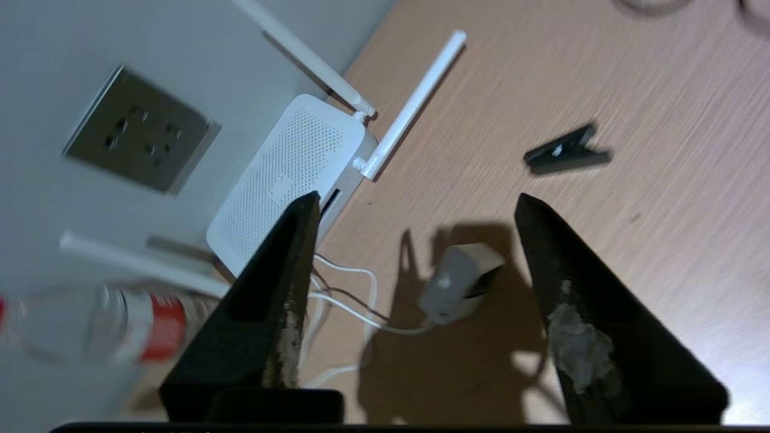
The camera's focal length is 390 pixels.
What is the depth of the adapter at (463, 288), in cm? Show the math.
Actual size: about 4.6 cm
Edge pixels: (435, 272), (482, 299)
Size in pixels = sqrt((482 - 435)^2 + (299 - 272)^2) = 54 px
Distance from the camera = focal length * actual size / size in pixels = 390 * 4.6 / 54 = 33.2 cm
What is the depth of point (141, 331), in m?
0.374
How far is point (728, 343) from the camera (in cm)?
24.9
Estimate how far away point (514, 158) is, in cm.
36.0
